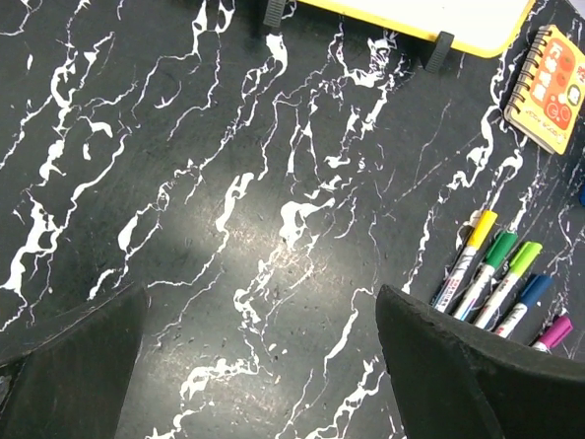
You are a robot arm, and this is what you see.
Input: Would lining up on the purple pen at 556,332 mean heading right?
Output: Yes
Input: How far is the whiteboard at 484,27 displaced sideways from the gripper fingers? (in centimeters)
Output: Right 18.6 centimeters
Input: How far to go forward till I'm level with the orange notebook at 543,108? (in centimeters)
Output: 26.3 centimeters
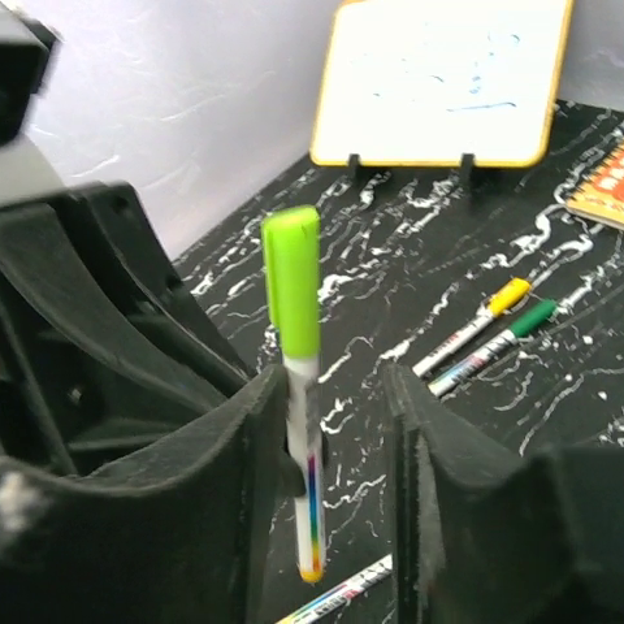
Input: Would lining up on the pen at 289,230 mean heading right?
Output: No
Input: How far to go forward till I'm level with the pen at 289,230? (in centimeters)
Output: 1.5 centimeters
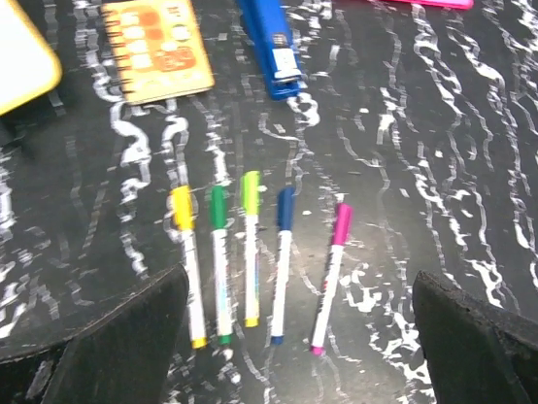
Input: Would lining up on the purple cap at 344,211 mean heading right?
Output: Yes
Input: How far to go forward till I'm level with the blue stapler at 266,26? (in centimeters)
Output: 28.6 centimeters
